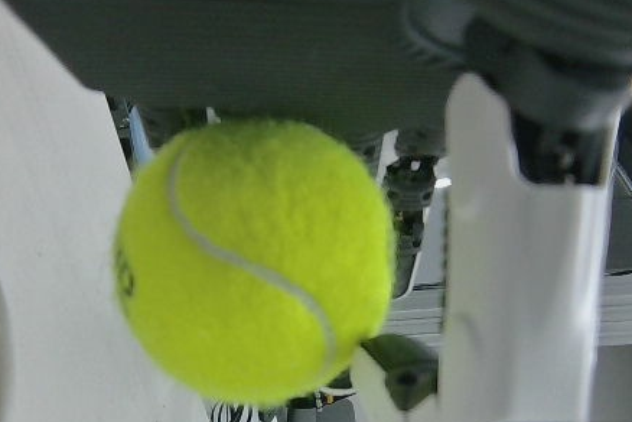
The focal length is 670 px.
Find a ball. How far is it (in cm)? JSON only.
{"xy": [256, 244], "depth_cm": 10.3}
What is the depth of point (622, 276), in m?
0.595
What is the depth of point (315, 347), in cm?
10.9
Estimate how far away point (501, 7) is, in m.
0.063
